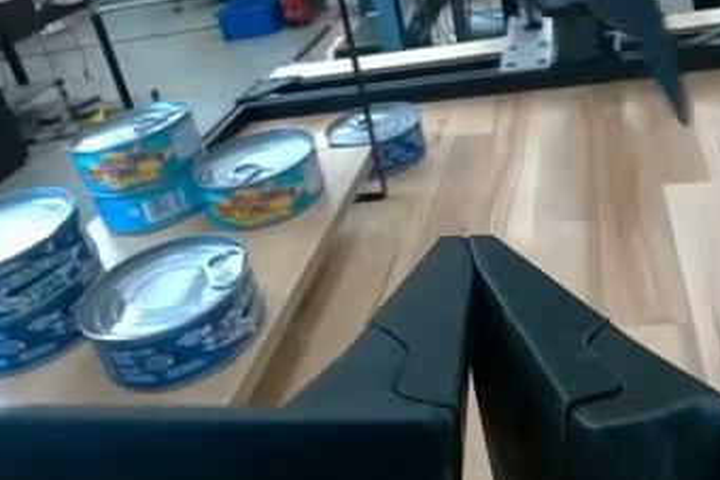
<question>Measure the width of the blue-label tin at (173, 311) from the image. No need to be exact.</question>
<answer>Around 8 centimeters across.</answer>
